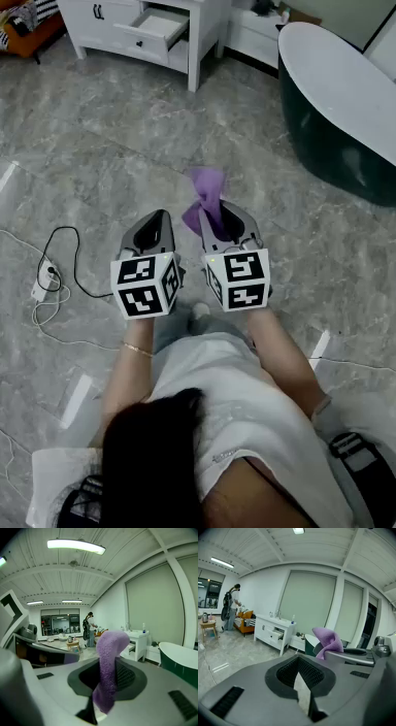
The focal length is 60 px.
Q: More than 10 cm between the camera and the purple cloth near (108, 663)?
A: No
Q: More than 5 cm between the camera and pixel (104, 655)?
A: Yes
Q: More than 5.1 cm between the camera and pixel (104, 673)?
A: Yes
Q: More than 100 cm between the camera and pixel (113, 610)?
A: Yes
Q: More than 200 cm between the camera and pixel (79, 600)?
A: Yes
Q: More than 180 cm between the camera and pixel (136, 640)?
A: No
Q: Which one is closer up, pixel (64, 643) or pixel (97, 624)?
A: Pixel (64, 643)
